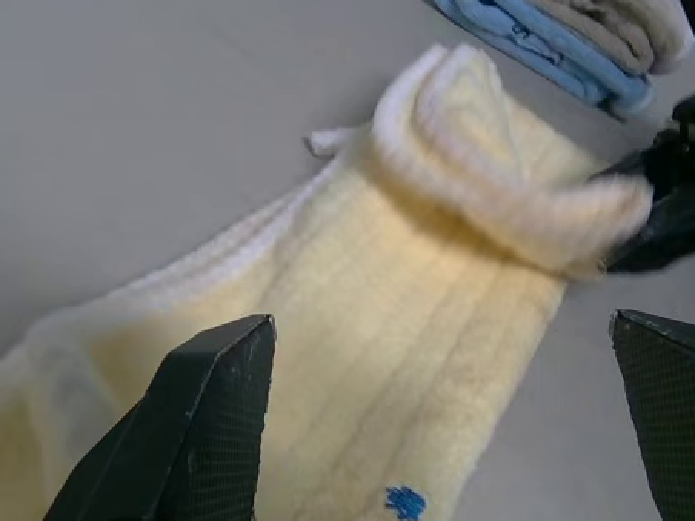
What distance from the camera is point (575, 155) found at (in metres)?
0.342

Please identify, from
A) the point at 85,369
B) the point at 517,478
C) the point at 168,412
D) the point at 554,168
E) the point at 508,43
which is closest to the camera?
the point at 168,412

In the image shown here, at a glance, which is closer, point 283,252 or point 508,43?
point 283,252

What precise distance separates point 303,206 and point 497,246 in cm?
7.9

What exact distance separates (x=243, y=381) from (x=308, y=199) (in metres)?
0.135

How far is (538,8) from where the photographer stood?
414 mm

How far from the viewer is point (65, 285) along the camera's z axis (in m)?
0.174

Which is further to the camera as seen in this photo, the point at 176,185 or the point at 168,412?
the point at 176,185

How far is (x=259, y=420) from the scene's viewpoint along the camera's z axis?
9.9cm

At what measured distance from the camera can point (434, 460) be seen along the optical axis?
176 millimetres

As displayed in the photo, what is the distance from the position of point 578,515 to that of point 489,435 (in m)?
0.038

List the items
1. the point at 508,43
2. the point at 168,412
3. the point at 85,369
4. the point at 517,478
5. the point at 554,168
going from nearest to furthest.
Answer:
the point at 168,412 → the point at 85,369 → the point at 517,478 → the point at 554,168 → the point at 508,43

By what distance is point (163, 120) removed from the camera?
0.238m

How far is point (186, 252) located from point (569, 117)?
297 mm

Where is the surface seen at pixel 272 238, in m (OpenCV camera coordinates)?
(-0.024, -0.007, 0.201)

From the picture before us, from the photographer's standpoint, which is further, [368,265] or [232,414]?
[368,265]

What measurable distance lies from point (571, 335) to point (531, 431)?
57 millimetres

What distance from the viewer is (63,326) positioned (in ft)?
0.528

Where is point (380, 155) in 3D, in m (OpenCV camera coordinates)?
(0.013, -0.040, 0.234)

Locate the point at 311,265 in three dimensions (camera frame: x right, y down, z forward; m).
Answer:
(-0.011, 0.002, 0.198)

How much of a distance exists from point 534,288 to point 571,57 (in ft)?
0.830

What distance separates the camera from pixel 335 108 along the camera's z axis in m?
0.288

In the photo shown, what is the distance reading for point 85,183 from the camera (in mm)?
202
